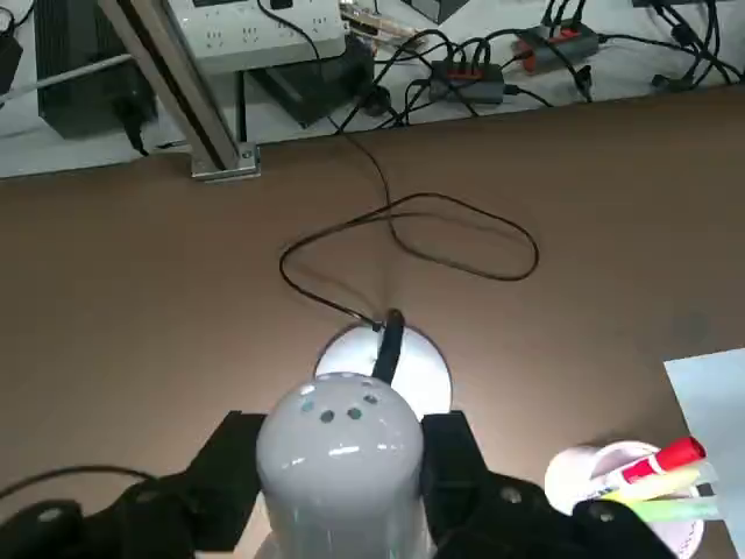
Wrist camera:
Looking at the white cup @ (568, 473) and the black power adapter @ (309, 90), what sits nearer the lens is the white cup.
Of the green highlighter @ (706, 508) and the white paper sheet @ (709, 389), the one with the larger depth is the white paper sheet.
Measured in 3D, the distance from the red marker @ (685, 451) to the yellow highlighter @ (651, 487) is 0.04m.
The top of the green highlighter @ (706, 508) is 0.11m above the table.
